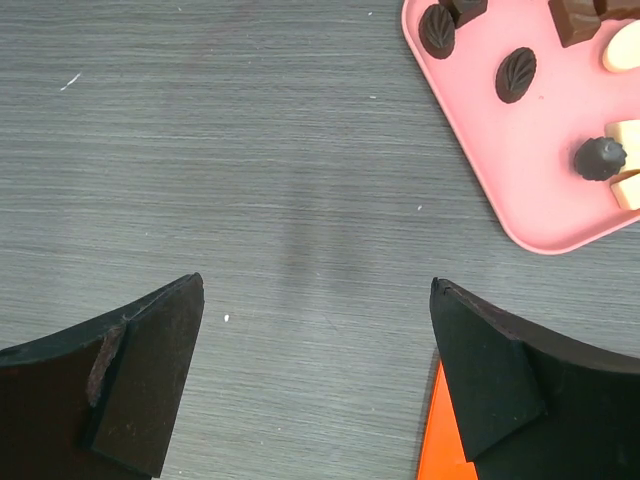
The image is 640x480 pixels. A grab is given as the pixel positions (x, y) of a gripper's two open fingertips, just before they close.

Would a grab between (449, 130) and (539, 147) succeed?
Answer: No

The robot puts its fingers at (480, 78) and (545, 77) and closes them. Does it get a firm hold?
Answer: Yes

